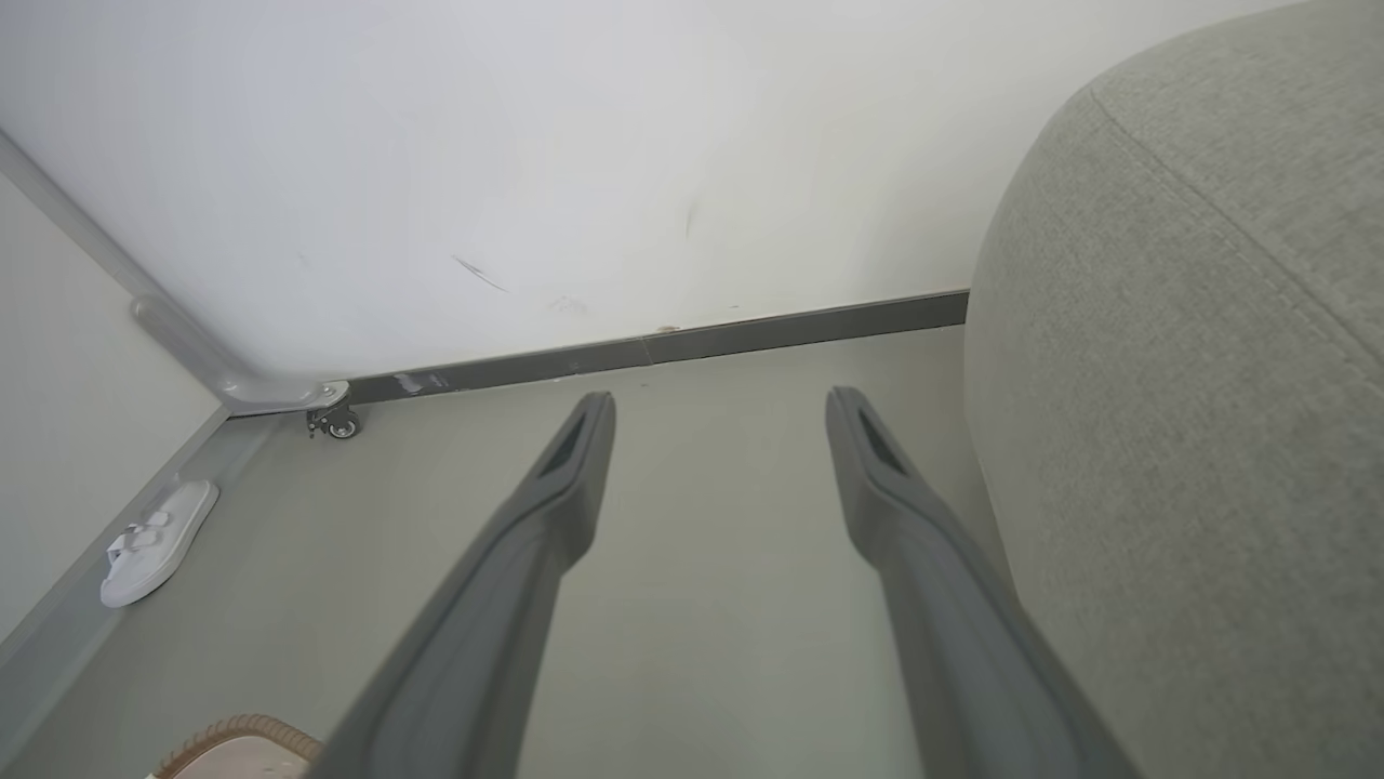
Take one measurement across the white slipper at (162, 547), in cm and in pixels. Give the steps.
True size ≈ 6.9 cm
Edge pixels: (141, 523), (178, 565)
Size in pixels = sqrt((178 - 141)^2 + (565 - 523)^2) = 56 px
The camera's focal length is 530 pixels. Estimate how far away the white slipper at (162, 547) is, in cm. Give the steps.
Depth = focal length * true size / size in pixels = 530 * 6.9 / 56 = 65.3 cm
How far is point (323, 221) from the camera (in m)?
0.583
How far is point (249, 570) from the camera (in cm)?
62.1
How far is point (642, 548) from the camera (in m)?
0.505
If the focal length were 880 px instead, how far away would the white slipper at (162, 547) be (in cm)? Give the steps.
Depth = focal length * true size / size in pixels = 880 * 6.9 / 56 = 108.4 cm
